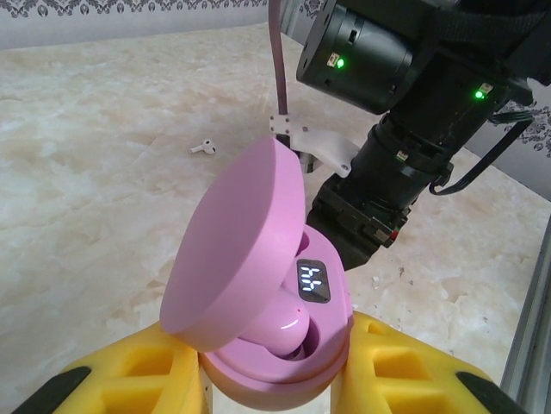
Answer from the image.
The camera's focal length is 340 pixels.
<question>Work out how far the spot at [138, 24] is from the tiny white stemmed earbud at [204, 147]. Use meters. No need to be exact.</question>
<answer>About 0.34 m.</answer>
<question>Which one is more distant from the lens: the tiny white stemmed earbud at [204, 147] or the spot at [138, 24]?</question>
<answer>The spot at [138, 24].</answer>
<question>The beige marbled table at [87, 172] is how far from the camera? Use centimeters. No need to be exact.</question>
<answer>About 36 cm.</answer>
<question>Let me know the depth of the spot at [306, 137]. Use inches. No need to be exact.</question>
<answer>About 11 in.</answer>
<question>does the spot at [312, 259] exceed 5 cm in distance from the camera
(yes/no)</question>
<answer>Yes.</answer>
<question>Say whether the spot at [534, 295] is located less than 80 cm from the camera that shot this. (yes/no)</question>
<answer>Yes.</answer>
